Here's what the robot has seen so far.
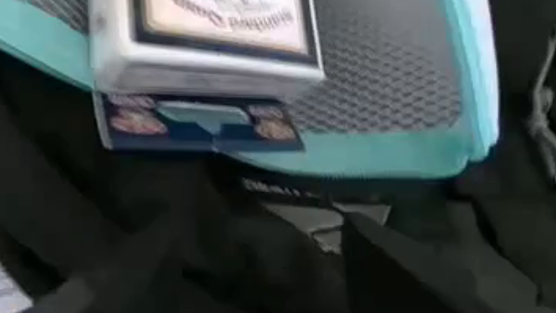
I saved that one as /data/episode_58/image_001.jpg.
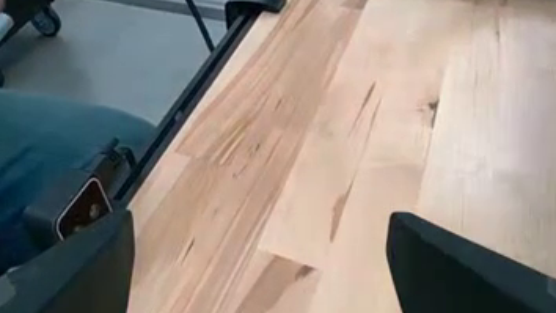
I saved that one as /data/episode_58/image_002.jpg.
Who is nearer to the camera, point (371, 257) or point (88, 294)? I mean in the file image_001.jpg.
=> point (88, 294)
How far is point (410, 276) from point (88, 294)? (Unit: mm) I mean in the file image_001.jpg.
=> 46
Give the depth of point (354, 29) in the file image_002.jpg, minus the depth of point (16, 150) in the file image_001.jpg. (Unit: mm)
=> 357
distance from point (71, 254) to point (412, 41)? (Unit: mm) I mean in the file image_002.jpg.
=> 452
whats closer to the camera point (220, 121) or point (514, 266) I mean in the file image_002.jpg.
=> point (514, 266)
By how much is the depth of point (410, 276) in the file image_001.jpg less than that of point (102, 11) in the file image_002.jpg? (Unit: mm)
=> 1799
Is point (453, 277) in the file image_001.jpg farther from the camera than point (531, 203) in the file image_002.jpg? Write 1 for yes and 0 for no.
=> 0
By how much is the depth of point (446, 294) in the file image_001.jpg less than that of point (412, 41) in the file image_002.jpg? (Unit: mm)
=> 413
